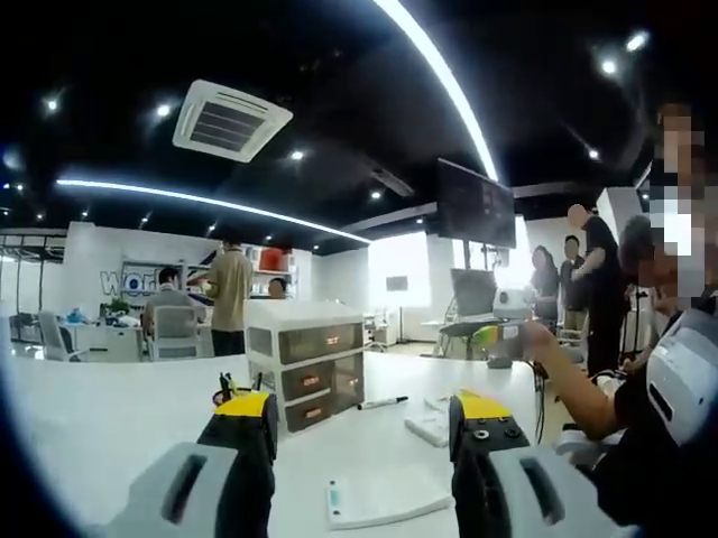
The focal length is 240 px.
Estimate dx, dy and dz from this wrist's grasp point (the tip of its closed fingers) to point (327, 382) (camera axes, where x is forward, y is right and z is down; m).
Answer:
(0.316, -0.069, 0.146)

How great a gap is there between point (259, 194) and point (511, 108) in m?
3.91

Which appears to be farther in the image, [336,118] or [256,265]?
[256,265]

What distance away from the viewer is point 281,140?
2.36 m

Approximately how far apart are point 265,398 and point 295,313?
33.4cm

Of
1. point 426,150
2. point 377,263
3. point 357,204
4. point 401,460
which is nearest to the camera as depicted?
point 401,460

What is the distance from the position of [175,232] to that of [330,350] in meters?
5.17

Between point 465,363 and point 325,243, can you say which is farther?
point 325,243

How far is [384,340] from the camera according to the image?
473.7 cm

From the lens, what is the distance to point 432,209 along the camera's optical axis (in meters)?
4.22

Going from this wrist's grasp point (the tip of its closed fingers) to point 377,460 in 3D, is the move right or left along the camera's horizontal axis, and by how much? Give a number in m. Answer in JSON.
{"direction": "right", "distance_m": 0.025}

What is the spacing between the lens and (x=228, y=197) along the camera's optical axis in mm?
3476

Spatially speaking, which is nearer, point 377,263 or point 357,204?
point 357,204

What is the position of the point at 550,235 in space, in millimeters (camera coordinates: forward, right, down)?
(3493, 3657, -947)

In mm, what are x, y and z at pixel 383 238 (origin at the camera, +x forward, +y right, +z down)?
(5818, 498, -1149)

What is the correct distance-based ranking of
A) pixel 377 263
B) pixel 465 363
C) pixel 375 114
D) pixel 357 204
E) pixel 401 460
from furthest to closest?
1. pixel 377 263
2. pixel 357 204
3. pixel 375 114
4. pixel 465 363
5. pixel 401 460

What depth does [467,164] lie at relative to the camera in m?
2.92

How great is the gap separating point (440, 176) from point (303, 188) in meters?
3.30

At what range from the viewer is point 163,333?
1450 mm

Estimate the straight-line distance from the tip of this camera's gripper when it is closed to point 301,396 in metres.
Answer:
0.33

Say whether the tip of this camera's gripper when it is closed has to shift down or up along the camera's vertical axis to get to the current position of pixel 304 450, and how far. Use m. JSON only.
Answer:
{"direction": "down", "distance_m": 0.229}

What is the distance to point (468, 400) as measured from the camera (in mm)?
90

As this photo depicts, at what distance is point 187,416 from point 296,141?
2938 millimetres

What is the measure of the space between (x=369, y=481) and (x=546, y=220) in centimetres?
515.4

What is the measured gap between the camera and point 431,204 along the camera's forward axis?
13.850 ft

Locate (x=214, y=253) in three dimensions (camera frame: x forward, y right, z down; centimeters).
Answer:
(454.5, -332.7, -68.5)

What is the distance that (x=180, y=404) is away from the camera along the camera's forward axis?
1.296ft
